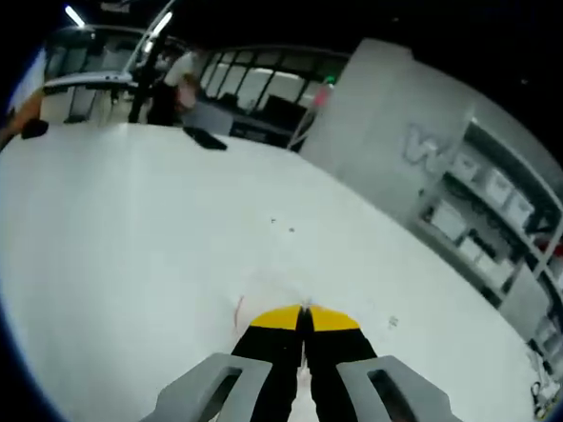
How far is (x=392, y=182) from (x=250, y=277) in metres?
2.38

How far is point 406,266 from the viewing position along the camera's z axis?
15.35 inches

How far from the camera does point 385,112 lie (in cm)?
203.5

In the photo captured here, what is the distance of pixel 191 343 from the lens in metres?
0.11

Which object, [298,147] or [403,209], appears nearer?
[403,209]

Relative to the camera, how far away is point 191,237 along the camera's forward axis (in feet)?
0.69

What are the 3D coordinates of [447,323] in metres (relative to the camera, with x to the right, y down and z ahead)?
(0.308, 0.215, 0.239)

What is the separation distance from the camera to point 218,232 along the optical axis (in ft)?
0.78

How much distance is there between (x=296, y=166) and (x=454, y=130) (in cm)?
225.8

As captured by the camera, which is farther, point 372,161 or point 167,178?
point 372,161

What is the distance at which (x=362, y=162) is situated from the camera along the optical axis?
229.5cm

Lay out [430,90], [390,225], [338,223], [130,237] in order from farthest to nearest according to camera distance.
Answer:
[430,90]
[390,225]
[338,223]
[130,237]

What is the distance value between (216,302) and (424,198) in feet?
8.06

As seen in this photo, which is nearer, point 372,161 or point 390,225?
point 390,225

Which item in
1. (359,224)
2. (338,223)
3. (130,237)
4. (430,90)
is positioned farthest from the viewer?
(430,90)

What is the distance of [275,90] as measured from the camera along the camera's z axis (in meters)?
3.51

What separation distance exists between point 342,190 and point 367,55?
8.231 feet

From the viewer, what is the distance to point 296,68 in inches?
125.80

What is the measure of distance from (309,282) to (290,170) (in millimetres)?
471

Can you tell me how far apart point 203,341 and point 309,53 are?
4274mm

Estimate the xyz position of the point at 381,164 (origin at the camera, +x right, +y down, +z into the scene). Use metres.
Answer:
(1.195, -0.571, 2.179)

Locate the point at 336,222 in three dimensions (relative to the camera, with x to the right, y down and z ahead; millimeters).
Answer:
(121, 25, 432)

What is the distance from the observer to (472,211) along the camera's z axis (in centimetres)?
154.1
